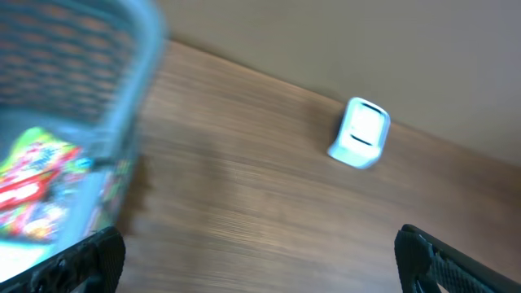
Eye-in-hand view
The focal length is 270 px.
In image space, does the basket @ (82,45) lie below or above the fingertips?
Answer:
Above.
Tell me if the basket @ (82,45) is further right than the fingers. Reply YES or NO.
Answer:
NO.
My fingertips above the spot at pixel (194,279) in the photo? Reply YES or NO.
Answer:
YES.
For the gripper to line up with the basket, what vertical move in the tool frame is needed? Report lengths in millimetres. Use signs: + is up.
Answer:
46
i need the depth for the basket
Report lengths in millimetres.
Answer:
288
